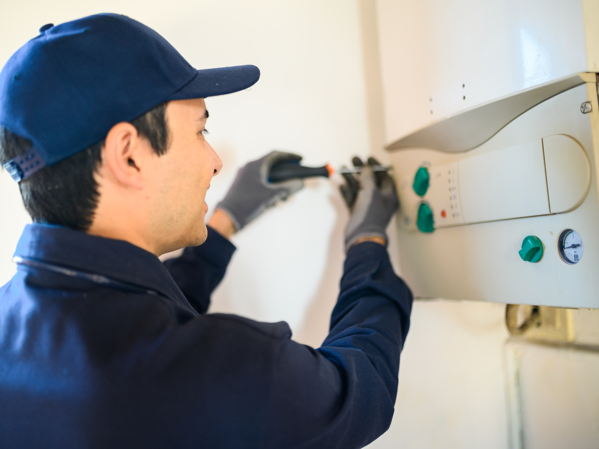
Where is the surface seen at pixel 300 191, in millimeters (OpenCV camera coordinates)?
(3, -83, 1023)

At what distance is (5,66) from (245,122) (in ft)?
1.71

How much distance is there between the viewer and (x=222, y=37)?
0.95 metres

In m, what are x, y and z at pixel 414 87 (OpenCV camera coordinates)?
(0.24, -0.29, 0.87)

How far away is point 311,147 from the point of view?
103 centimetres

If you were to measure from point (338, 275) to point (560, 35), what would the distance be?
0.66 meters

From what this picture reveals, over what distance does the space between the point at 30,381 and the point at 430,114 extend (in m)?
0.79

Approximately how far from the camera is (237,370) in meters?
0.45

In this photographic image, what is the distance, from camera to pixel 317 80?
1034mm

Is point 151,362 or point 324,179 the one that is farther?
point 324,179

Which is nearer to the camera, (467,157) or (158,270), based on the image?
(158,270)

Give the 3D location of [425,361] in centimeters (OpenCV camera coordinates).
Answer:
(32, 35, 106)

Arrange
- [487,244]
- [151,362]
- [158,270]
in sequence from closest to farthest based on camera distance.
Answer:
[151,362] < [158,270] < [487,244]

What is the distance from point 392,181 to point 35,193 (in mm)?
775

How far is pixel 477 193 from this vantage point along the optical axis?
2.57 ft

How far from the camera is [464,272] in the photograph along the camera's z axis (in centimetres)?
85

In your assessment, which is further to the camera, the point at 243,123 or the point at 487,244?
the point at 243,123

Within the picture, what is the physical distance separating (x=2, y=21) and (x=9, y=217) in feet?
1.33

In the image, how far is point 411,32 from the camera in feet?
2.87

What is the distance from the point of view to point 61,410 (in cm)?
43

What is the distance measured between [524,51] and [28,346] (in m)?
0.80

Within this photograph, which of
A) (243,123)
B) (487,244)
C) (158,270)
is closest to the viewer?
(158,270)

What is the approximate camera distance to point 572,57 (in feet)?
1.96
